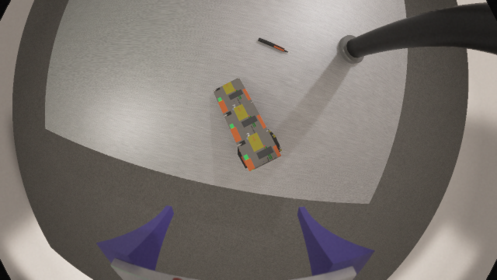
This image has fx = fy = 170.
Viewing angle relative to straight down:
14°
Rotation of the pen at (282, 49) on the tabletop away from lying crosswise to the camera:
22°
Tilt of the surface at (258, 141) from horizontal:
30°
